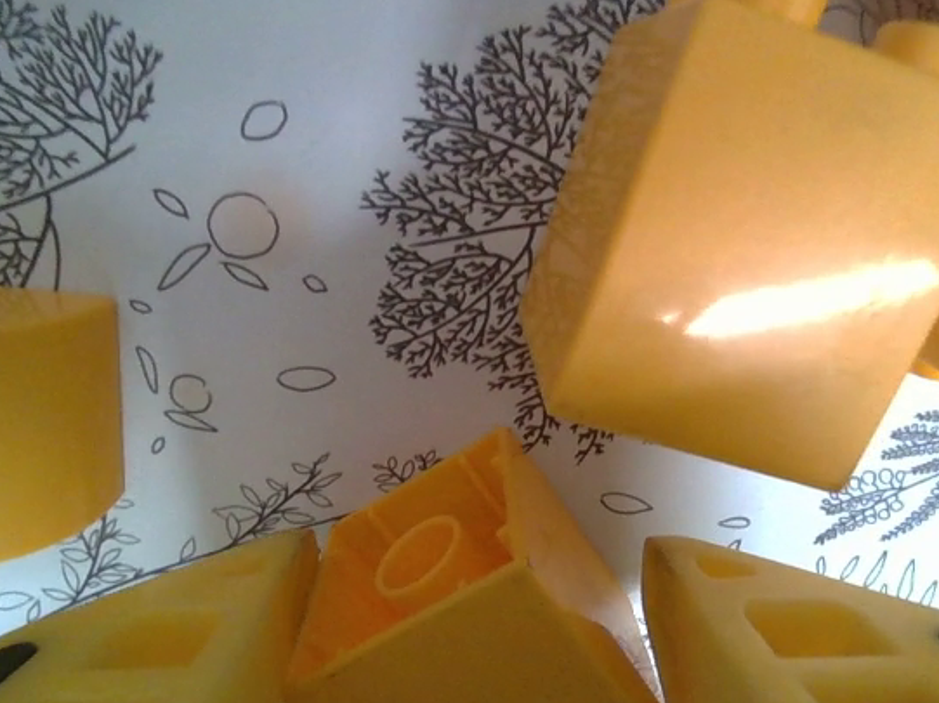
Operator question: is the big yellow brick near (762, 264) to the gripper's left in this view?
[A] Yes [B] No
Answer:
[B]
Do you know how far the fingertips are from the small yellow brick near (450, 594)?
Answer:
0.8 in
